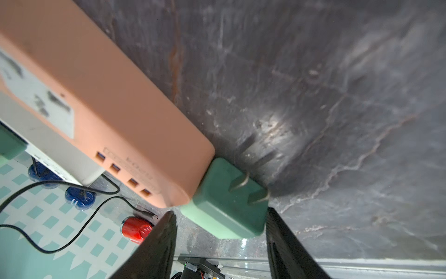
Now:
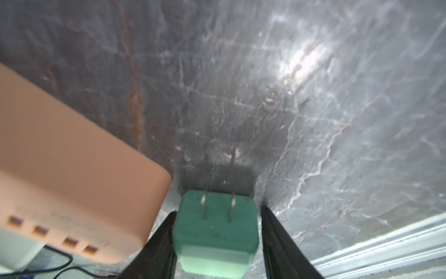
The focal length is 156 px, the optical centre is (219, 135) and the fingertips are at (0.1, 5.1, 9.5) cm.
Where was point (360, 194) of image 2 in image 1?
[408, 206]
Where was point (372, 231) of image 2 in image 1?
[413, 252]
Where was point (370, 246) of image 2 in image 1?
[405, 267]
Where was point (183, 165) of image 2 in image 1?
[211, 131]
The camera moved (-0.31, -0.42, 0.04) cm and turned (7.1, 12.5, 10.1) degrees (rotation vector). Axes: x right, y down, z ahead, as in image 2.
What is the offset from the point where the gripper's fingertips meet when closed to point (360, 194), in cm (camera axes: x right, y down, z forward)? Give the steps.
Same point in image 1: (408, 206)
Lens distortion: small
With the camera's turn undone = (408, 206) rotated by (-7.1, -12.5, -10.1) degrees = (355, 186)
Parallax in y = 186 - 194 = -8 px, too small to triangulate
Depth by eye ≈ 8.3 cm
Right of the camera = (x - centre x) * depth / focal length = (360 - 219) * 8.3 / 156 = 7.5 cm
Down from the camera = (y - centre y) * depth / focal length = (194 - 135) * 8.3 / 156 = 3.1 cm
Offset = (right, down, depth) - fingertips = (7.5, 3.1, 8.3) - (0.1, 5.1, 9.5) = (7.4, -2.0, -1.2) cm
Between the fingers? no
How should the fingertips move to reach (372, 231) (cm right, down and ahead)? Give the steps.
Same point in image 1: (413, 252)
Lens distortion: small
With the camera's turn undone = (413, 252) rotated by (-7.1, -12.5, -10.1) degrees = (370, 225)
Parallax in y = 225 - 231 = -6 px, too small to triangulate
Depth by eye ≈ 10.0 cm
Right of the camera ≈ 9.9 cm
Down from the camera ≈ 5.8 cm
Offset = (right, down, depth) - fingertips = (9.9, 5.8, 10.0) - (0.1, 5.1, 9.5) = (9.8, 0.7, 0.5) cm
Between the fingers? no
